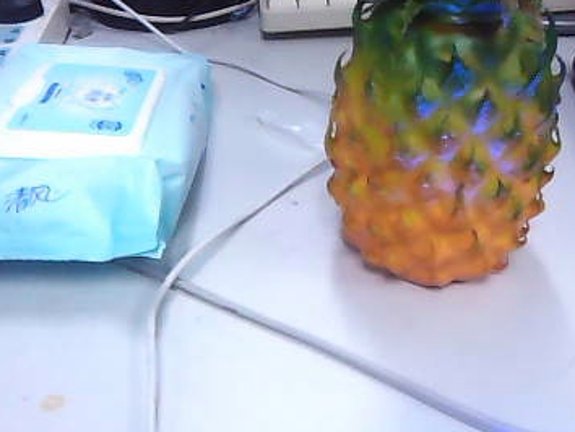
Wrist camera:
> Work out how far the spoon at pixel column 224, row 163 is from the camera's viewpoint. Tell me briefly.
I can't spot any spoon.
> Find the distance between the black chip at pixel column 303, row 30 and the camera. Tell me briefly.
I can't tell, because I don't see any black chip.
